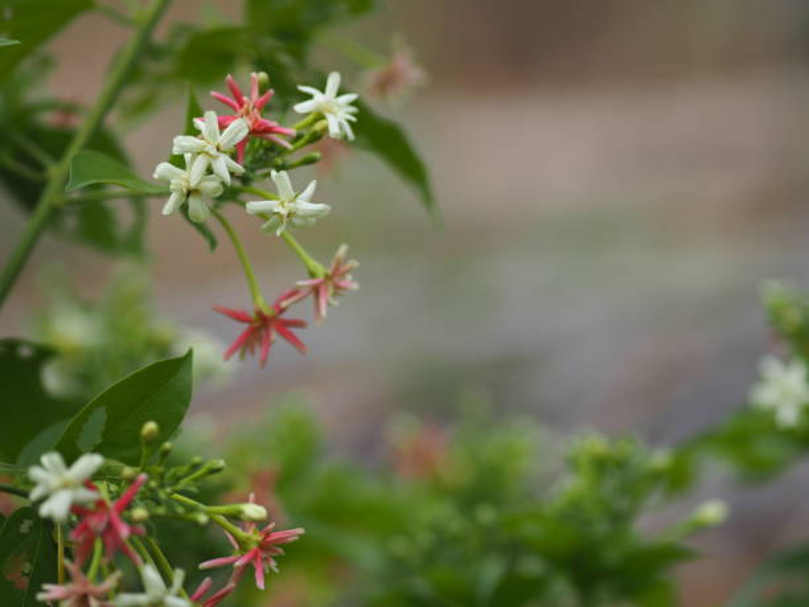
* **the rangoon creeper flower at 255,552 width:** 31 millimeters
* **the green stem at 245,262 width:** 3 millimeters
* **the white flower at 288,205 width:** 27 millimeters
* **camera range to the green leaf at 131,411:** 461 millimeters
